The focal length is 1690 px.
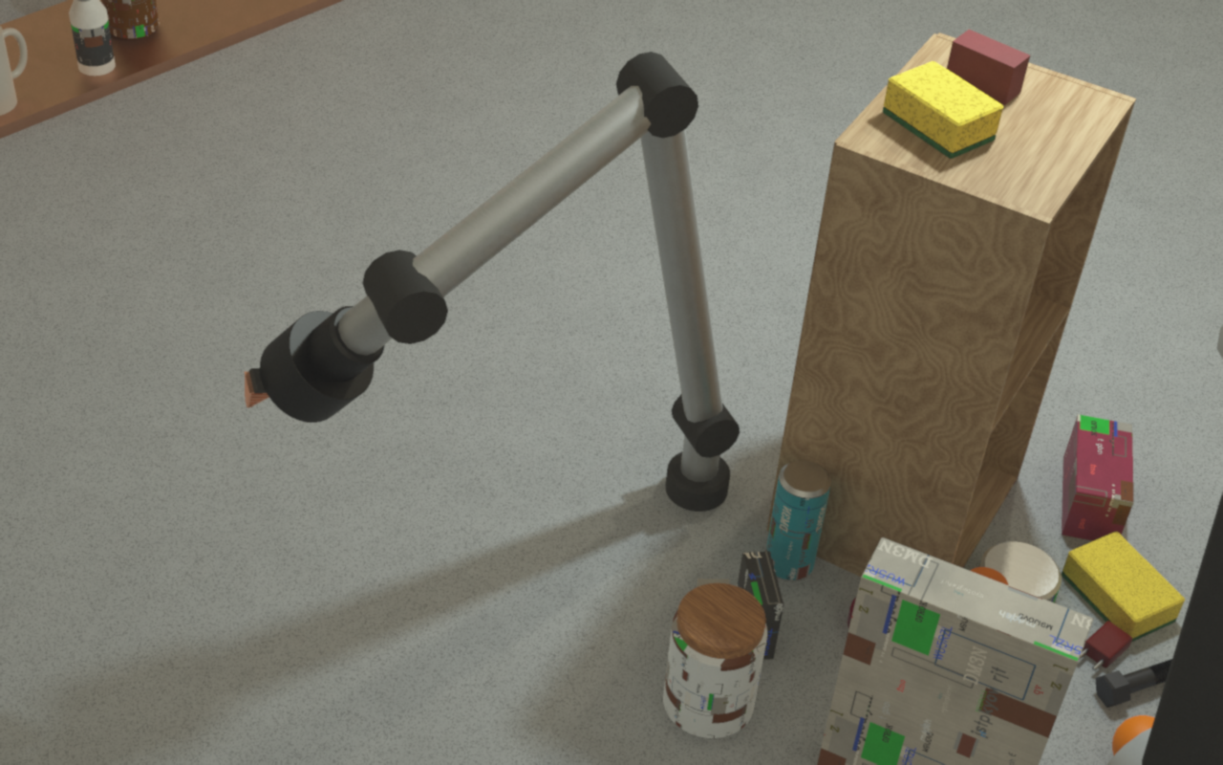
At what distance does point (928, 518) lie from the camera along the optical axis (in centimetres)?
169.9

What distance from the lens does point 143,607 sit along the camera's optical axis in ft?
5.62

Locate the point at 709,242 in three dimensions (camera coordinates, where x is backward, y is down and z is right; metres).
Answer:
(-2.219, -0.183, 0.128)

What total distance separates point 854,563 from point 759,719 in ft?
0.74

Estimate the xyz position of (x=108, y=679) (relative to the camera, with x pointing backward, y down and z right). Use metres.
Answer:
(-1.645, 0.288, -0.489)

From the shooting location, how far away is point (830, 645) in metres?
1.73

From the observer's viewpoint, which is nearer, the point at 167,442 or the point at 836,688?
the point at 836,688

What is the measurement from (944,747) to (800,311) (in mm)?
753

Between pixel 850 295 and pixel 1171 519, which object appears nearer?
pixel 850 295

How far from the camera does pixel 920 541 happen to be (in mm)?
1723

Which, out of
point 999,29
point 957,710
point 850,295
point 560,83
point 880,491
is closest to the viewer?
point 957,710

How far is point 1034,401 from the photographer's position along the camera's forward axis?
1.84 metres

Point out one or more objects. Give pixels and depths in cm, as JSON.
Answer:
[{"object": "bolt", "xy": [1129, 683], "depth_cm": 168.3}, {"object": "box", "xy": [1097, 478], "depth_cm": 183.1}]

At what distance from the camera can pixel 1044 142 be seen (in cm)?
152.1

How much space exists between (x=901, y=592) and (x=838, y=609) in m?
0.36

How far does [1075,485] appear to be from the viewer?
183.0 centimetres

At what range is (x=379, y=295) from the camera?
1360 millimetres

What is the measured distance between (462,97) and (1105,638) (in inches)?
47.79
